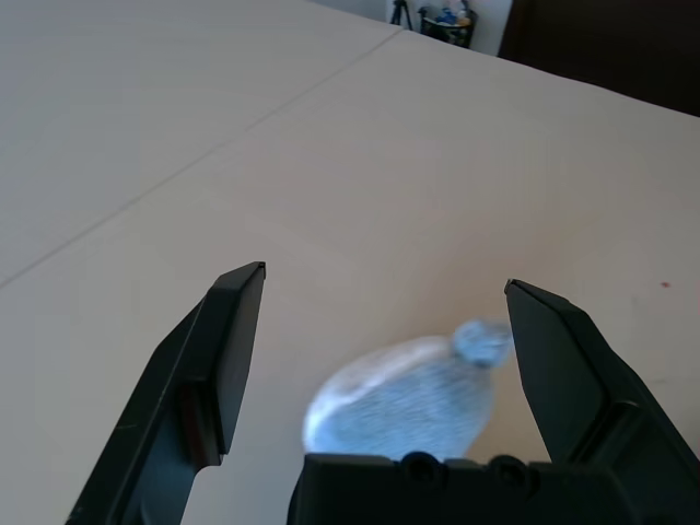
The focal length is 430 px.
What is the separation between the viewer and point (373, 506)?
0.06 metres

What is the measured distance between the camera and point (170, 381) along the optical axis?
0.249 ft

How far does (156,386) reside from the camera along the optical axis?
0.07 meters

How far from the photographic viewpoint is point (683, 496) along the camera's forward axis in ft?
0.22

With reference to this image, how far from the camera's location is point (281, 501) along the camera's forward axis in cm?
20.9

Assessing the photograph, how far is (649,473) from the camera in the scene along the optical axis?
0.07 meters
